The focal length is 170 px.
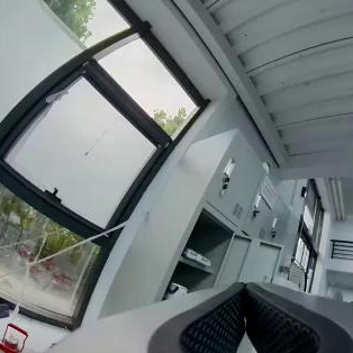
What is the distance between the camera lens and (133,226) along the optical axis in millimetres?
1029

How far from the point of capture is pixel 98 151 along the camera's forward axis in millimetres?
1173

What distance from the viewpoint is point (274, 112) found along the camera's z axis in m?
1.696

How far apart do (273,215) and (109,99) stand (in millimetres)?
1399

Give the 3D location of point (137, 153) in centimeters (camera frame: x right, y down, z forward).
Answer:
(-28.5, -16.9, 131.9)

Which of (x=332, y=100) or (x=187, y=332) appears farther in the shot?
(x=332, y=100)

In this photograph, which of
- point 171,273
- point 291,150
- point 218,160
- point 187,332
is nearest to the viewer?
point 187,332

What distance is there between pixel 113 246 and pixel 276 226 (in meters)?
1.105

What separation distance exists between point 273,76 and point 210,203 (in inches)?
60.45

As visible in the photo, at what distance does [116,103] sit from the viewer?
1235mm

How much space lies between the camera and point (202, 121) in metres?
1.423

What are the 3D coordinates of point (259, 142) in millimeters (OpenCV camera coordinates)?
(920, -425, 1798)

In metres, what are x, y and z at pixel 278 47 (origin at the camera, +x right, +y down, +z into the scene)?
(0.776, -1.196, 1.163)

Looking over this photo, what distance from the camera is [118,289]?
728mm

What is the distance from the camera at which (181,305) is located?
0.073 meters

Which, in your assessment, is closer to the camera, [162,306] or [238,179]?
[162,306]

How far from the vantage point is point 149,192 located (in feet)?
3.892

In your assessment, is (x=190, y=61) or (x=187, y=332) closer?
(x=187, y=332)

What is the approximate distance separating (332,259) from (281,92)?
6.619m

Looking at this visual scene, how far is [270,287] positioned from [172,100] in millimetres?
1682

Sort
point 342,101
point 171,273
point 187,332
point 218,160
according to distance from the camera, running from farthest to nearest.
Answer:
point 342,101, point 218,160, point 171,273, point 187,332

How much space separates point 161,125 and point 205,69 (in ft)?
2.147

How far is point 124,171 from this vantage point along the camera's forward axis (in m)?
1.255
